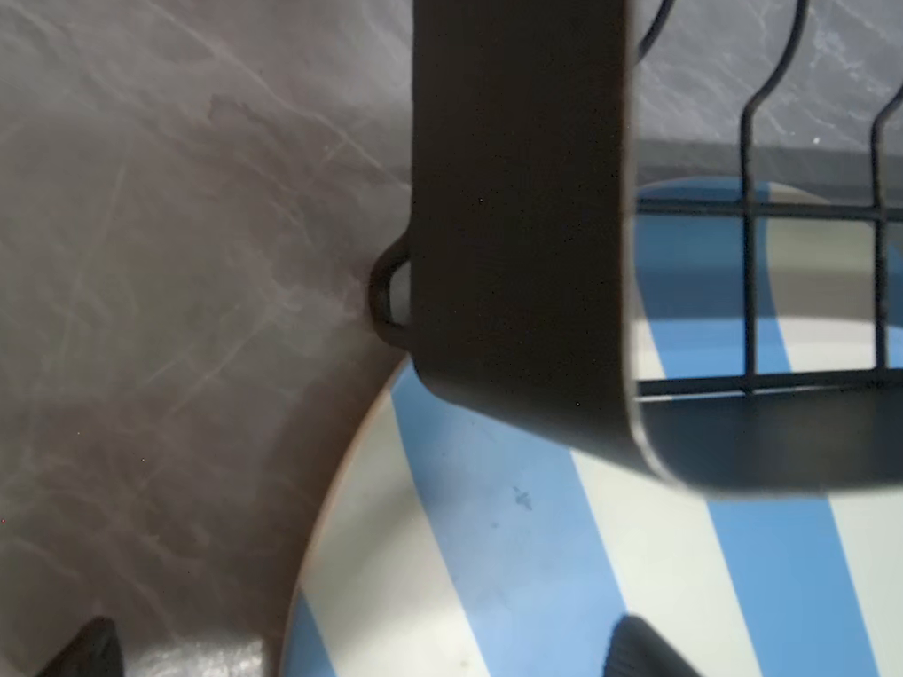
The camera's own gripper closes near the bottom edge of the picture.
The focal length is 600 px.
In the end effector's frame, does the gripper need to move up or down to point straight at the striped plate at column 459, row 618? down
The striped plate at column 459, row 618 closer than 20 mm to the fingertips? nope
